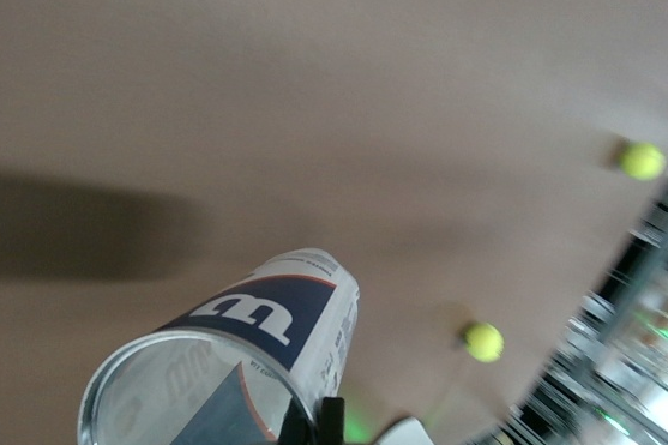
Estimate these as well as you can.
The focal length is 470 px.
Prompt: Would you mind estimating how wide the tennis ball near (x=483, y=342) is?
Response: 3.0 in.

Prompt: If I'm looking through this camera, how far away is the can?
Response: 8.2 in.

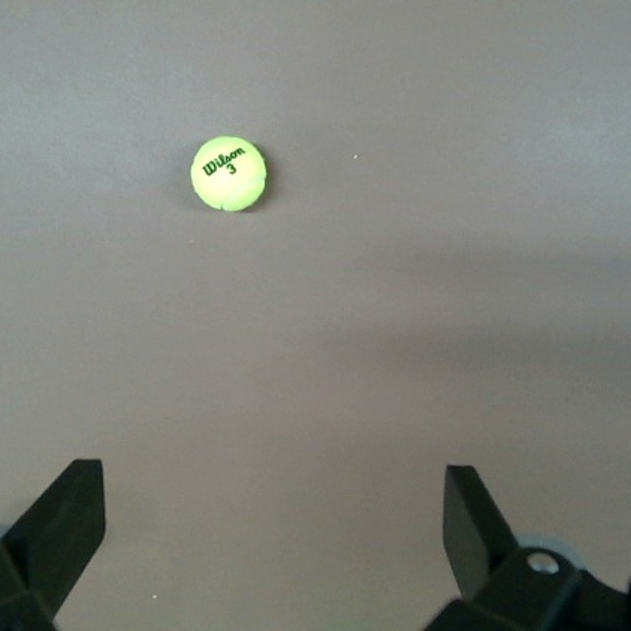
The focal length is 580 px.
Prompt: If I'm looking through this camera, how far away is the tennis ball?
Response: 20.2 in.

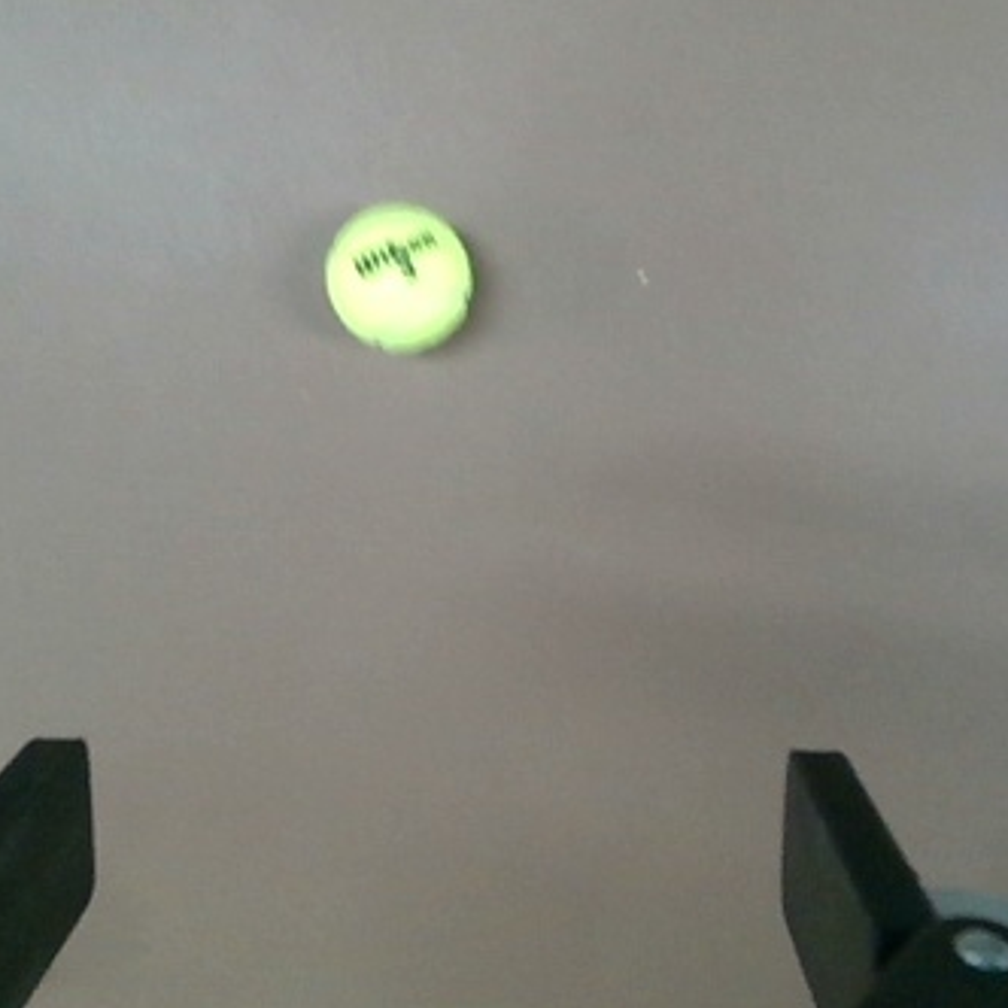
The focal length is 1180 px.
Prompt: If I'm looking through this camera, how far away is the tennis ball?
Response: 21.4 in.

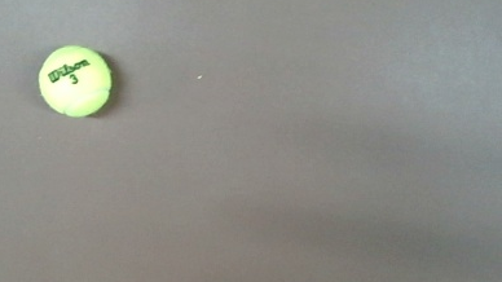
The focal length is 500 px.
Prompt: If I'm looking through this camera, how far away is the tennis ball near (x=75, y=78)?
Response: 18.4 in.

